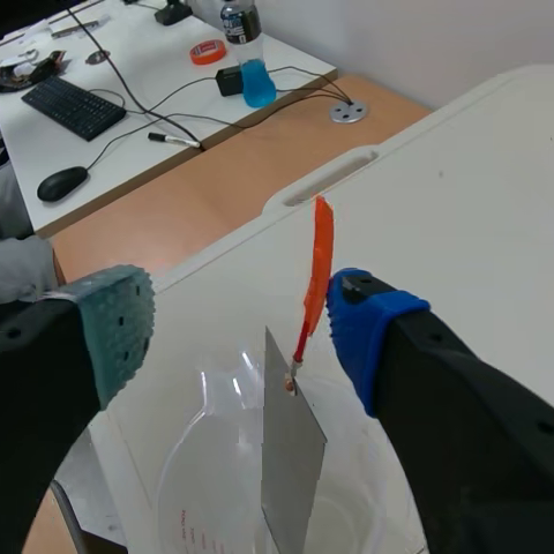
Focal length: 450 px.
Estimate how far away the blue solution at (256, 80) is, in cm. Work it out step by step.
Actual size: about 8.7 cm
Opposite edges: (252, 60), (263, 105)
Size in pixels = sqrt((263 - 252)^2 + (105 - 60)^2) = 46 px
Distance = focal length * actual size / size in pixels = 450 * 8.7 / 46 = 85.1 cm
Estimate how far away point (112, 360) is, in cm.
12.2
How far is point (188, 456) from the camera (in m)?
0.281
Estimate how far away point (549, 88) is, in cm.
42.8
